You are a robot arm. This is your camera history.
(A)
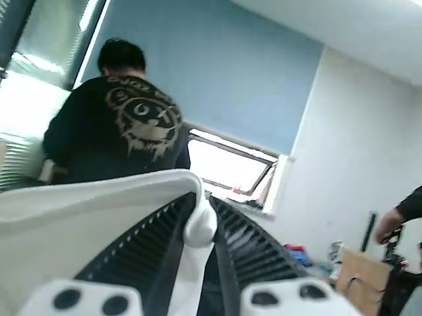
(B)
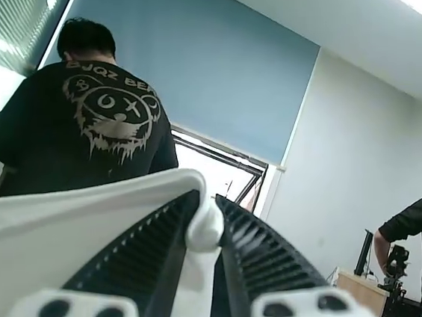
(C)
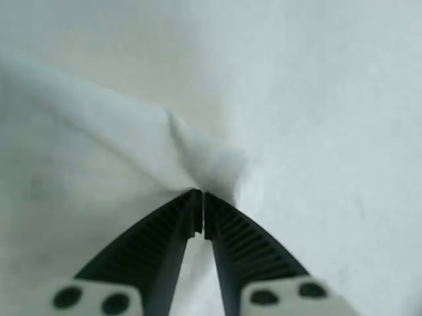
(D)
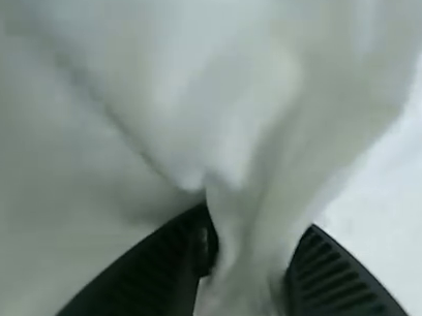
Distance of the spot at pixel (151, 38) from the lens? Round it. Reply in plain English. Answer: I'd estimate 0.1m.
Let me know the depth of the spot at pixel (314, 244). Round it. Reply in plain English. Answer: Its depth is about 0.1m.
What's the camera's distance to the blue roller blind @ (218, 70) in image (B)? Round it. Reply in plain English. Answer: 2.0m, roughly.
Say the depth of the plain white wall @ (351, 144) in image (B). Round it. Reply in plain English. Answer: The depth is 2.2m.
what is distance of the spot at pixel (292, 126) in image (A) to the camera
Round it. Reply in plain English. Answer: That's 2.0m.
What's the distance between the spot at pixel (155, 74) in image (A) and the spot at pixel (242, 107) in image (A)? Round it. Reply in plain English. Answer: It's about 0.6m.
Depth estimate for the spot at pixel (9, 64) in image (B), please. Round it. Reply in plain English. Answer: I'd say 1.6m.
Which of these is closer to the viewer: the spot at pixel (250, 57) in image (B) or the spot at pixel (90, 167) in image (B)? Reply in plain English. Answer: The spot at pixel (90, 167) in image (B) is in front.
